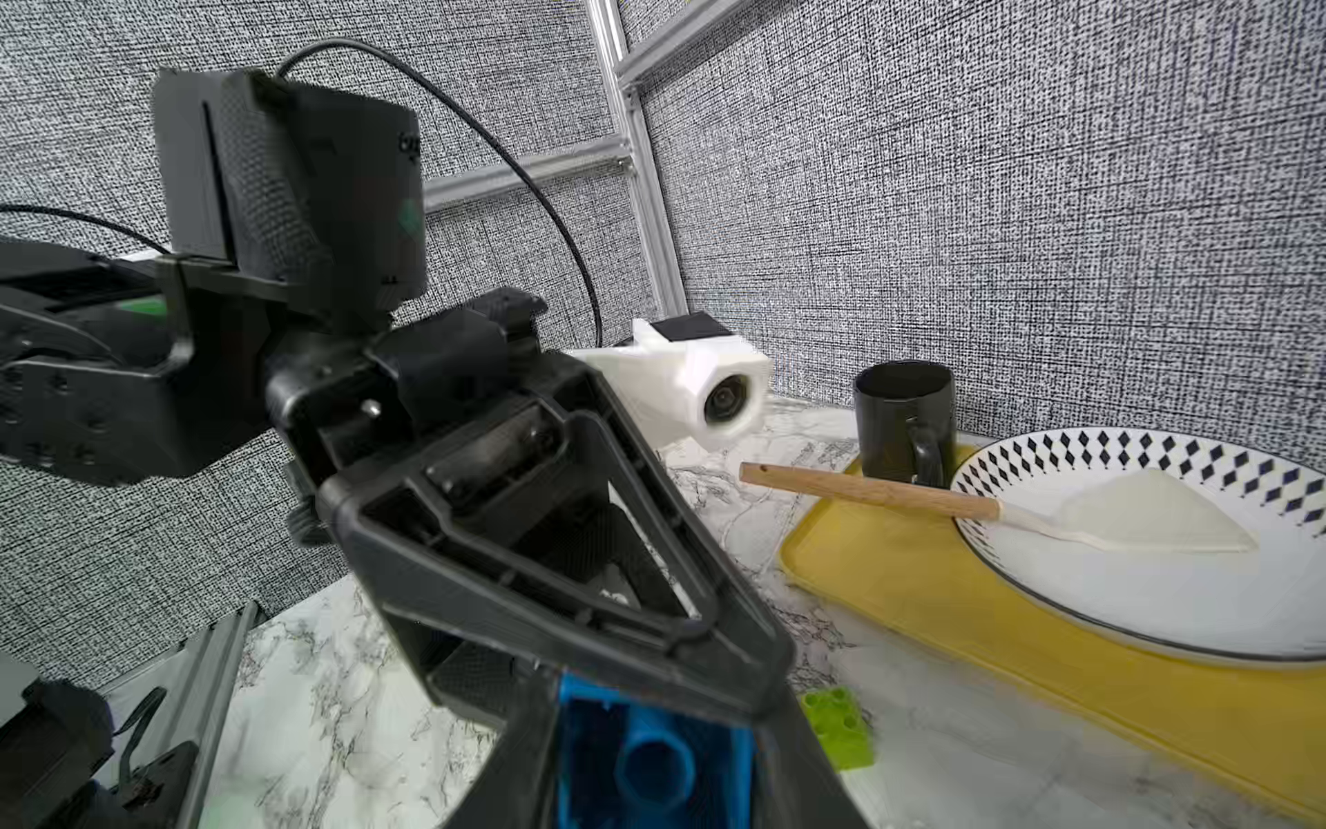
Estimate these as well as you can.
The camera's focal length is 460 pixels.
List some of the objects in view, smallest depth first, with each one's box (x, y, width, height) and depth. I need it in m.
- white spatula: [740, 463, 517, 90], 0.327 m
- black mug: [854, 361, 102, 127], 0.395 m

